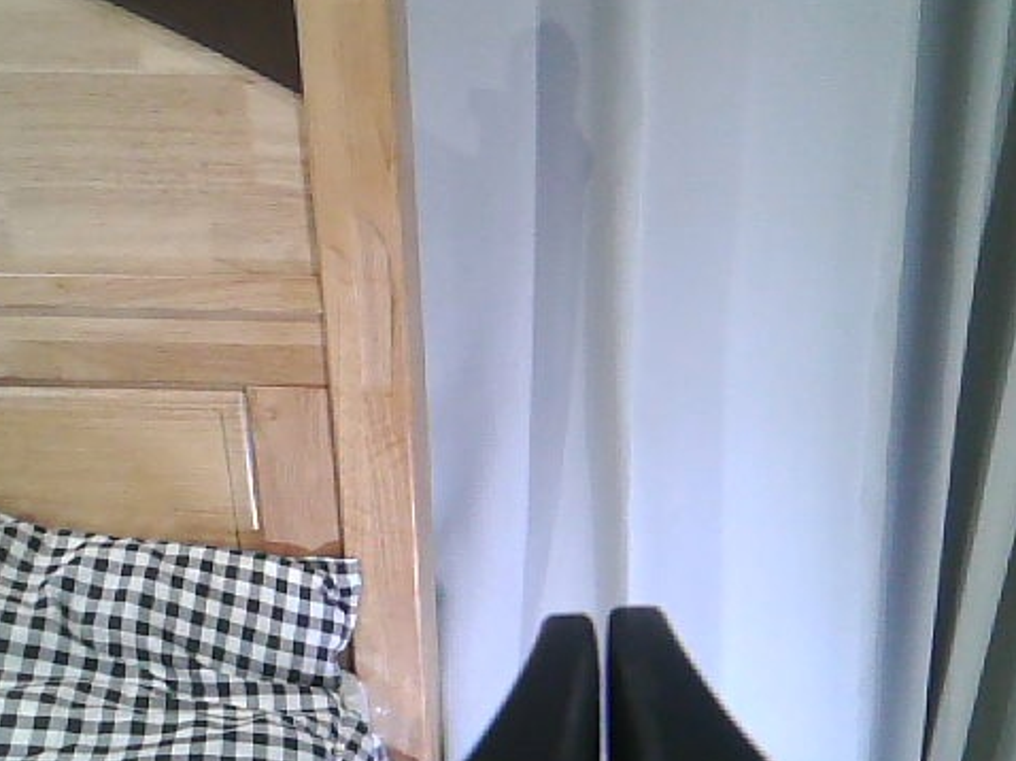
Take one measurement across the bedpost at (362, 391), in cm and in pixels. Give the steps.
Actual size ~ 7.1 cm
Opposite edges: (329, 394), (423, 387)
Apparent size = sqrt((423 - 329)**2 + (394 - 387)**2) = 94 px
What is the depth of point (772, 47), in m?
0.826
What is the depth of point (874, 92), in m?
0.827
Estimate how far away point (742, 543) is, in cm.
94.8
